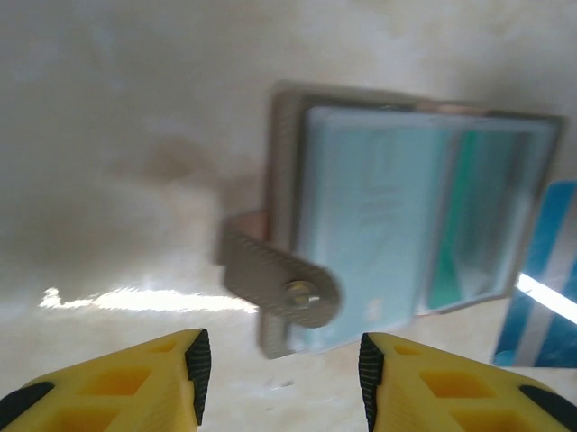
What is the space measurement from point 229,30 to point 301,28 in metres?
0.024

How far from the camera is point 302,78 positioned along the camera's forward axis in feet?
0.387

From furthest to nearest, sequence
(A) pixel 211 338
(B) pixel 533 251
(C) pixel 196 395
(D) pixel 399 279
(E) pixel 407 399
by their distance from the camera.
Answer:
(B) pixel 533 251, (D) pixel 399 279, (A) pixel 211 338, (C) pixel 196 395, (E) pixel 407 399

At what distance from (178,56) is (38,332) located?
9.2 cm

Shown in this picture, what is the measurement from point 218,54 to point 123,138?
0.037 meters

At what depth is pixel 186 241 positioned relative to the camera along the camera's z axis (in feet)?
0.387

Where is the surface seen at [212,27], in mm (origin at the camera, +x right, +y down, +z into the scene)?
(-20, -55, 101)

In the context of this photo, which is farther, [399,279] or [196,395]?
[399,279]

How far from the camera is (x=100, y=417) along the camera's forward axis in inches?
2.27

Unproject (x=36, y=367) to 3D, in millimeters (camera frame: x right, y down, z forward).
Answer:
(-77, 46, 109)

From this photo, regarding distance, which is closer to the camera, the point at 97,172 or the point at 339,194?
the point at 97,172

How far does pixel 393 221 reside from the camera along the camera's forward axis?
0.142m

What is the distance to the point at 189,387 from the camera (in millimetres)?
77

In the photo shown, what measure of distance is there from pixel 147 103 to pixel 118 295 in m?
0.061

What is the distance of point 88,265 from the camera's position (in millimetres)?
106

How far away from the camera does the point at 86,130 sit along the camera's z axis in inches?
3.76

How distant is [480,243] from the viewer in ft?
0.575
